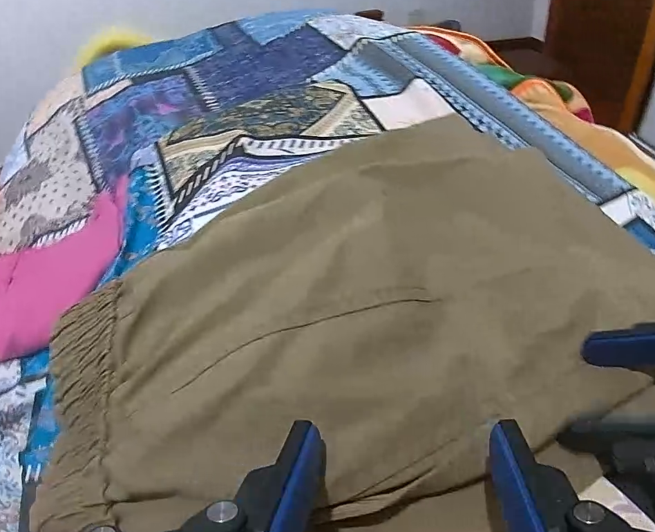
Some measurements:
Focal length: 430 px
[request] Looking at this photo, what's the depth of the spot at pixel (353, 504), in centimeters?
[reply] 12.3
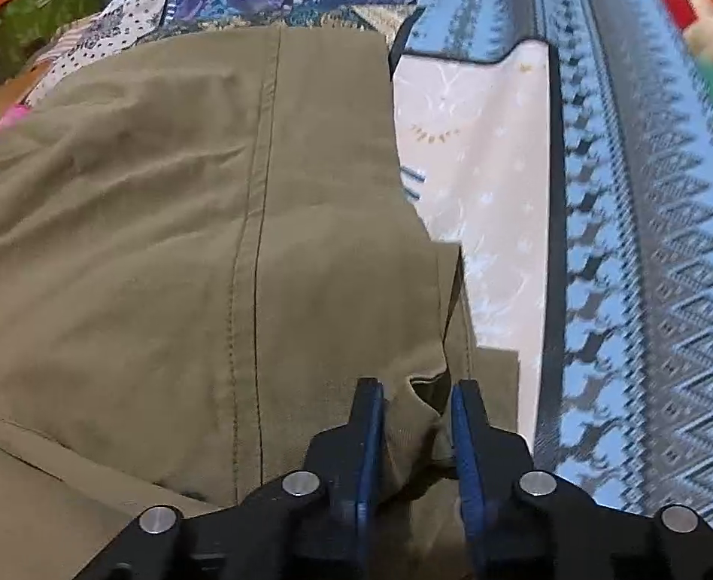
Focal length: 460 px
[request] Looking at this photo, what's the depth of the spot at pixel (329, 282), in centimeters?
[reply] 14.5
